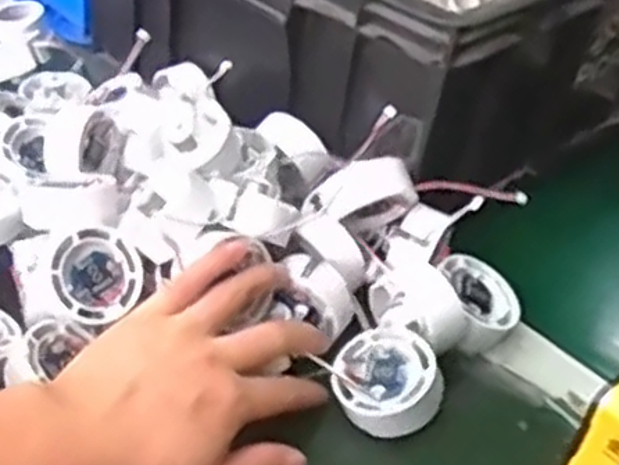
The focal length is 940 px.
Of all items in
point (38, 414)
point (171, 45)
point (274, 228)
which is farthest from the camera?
point (171, 45)

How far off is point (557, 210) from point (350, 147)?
292 mm

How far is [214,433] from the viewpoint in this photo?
1.456 ft

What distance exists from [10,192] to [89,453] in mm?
190

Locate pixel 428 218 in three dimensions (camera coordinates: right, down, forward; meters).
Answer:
(0.070, -0.008, 0.586)

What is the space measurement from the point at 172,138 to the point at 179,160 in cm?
1.5

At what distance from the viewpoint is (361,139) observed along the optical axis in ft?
1.966

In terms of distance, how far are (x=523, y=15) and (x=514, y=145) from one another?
0.137 m

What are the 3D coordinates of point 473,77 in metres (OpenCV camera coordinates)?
(0.091, -0.088, 0.560)

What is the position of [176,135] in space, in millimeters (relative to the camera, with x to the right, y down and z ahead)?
(-78, -57, 549)

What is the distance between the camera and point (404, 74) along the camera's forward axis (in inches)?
22.60

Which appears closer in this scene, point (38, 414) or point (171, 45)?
point (38, 414)

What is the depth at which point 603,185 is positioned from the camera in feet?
2.790

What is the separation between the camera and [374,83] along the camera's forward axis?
0.584 meters

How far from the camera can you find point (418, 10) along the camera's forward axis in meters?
0.541

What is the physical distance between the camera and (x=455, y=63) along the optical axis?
540mm

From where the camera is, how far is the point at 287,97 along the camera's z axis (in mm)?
629

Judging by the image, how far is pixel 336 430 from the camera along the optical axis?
510 millimetres

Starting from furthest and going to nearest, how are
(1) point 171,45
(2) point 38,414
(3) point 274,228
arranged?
(1) point 171,45 > (3) point 274,228 > (2) point 38,414

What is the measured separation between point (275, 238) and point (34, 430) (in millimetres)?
187

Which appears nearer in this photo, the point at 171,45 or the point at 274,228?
the point at 274,228

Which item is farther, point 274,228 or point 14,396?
point 274,228
